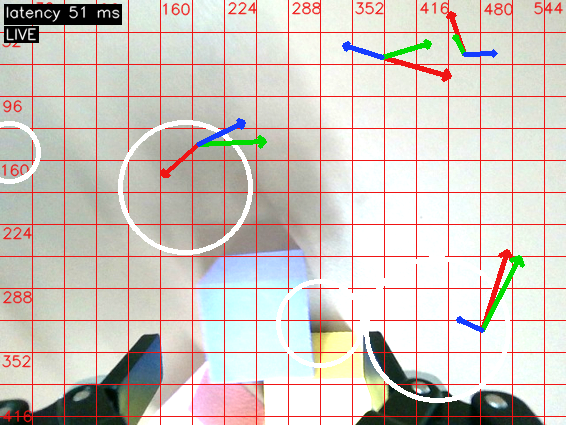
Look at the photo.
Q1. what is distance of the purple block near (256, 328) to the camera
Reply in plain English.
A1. The depth at the purple block near (256, 328) is 18.5 cm.

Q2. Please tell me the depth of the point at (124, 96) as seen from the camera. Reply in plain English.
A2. The camera's distance to the point at (124, 96) comes out to 23.0 cm.

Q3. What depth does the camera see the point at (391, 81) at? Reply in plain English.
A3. The depth of the point at (391, 81) is 22.2 cm.

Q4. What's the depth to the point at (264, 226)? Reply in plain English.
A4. The point at (264, 226) appears at a camera distance of 23.6 cm.

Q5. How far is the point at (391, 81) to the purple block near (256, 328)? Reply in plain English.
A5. A straight line from the point at (391, 81) to the purple block near (256, 328) would be 17.5 cm long.

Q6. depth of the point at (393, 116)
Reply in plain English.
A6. The camera is separated from the point at (393, 116) by 22.4 cm.

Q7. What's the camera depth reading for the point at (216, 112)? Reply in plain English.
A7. In camera coordinates, the point at (216, 112) has a depth of 22.9 cm.

